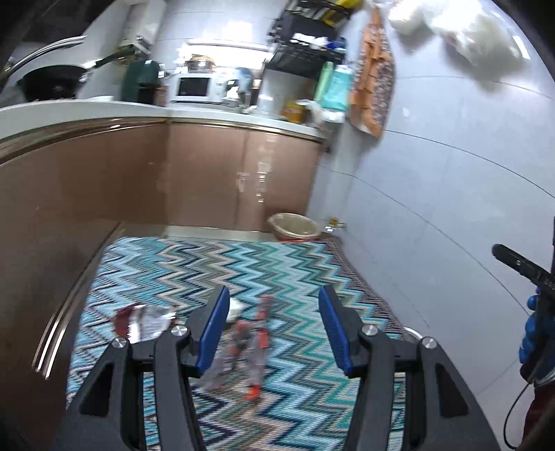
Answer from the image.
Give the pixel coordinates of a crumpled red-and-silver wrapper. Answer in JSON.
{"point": [143, 321]}
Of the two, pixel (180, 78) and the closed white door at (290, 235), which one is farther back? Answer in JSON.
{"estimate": null}
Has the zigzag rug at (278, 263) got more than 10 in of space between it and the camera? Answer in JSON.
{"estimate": true}
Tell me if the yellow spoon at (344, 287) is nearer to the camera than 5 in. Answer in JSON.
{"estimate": null}
